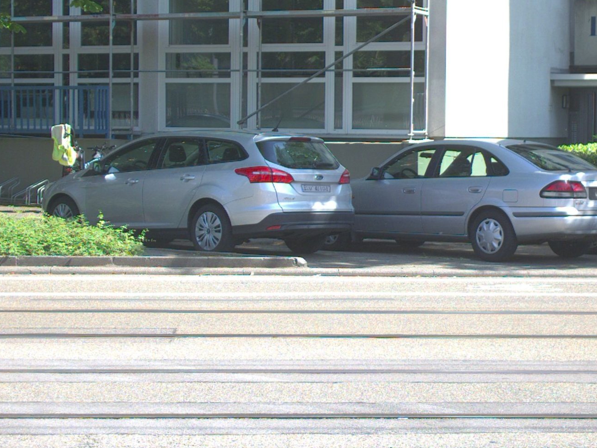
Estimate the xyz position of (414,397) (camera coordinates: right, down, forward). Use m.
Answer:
(0.66, 0.97, 8.89)

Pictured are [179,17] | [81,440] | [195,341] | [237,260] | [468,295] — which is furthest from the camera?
[179,17]

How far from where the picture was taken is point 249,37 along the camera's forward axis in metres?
27.8

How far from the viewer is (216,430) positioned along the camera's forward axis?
790 cm

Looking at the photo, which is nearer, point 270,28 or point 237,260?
point 237,260

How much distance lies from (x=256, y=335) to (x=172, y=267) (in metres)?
5.41

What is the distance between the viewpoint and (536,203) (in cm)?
1781

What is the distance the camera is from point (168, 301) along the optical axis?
13.7 metres

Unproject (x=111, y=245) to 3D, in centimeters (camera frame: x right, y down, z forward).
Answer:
(-201, 23, 1702)

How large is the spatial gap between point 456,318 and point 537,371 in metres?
2.63

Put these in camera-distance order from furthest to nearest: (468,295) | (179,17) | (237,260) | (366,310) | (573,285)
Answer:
1. (179,17)
2. (237,260)
3. (573,285)
4. (468,295)
5. (366,310)

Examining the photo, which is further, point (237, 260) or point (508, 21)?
point (508, 21)

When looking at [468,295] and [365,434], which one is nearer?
[365,434]

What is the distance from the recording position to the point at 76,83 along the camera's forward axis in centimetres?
2938

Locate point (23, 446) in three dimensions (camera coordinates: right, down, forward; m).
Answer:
(-1.33, 1.07, 7.65)

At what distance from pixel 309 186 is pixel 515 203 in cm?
238

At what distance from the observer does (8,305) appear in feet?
43.1

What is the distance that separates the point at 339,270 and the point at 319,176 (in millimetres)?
1654

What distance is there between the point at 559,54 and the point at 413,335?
821 inches

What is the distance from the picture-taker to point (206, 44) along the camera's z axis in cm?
2813

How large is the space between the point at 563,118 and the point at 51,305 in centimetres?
2032

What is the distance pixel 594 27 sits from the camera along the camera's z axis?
33.0 m

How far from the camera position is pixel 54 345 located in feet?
35.4
